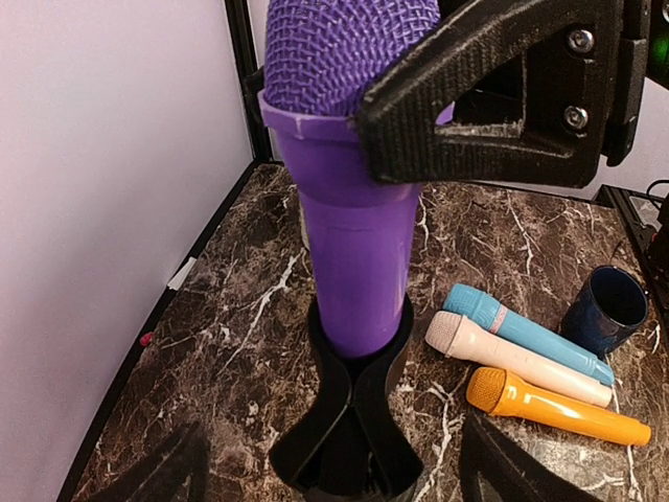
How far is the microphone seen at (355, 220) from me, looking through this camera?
Roughly 9.1 centimeters.
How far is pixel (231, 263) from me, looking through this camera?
Roughly 50.4 centimeters.
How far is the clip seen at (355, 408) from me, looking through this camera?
Roughly 11.8 centimeters.
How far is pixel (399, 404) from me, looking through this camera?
Roughly 34.6 centimeters.
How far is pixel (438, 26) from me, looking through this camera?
Roughly 6.2 centimeters.
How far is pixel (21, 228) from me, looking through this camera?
Roughly 25.6 centimeters.
